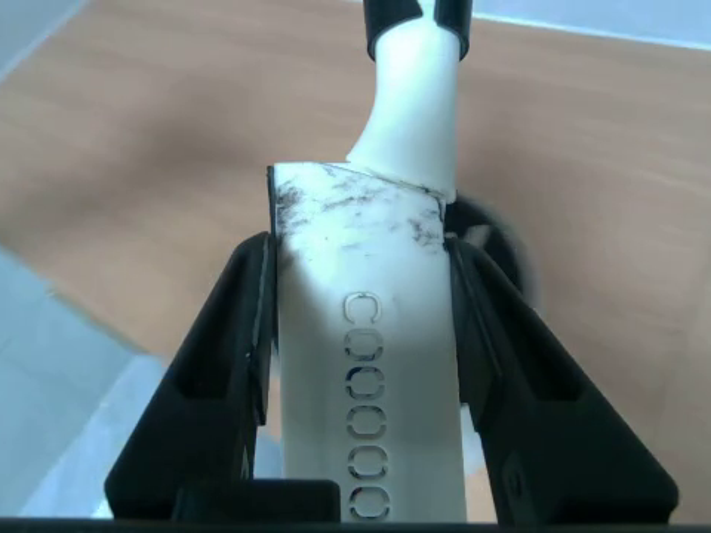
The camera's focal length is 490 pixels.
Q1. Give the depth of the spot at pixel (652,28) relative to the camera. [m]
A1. 0.577 meters

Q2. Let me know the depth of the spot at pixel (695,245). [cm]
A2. 47.0 centimeters

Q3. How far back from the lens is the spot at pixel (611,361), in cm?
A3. 43.0 centimeters

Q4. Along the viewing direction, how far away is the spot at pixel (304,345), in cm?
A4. 12.2 centimeters

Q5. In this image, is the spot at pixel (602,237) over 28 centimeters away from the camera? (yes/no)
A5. Yes

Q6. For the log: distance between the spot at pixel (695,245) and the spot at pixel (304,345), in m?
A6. 0.482 meters

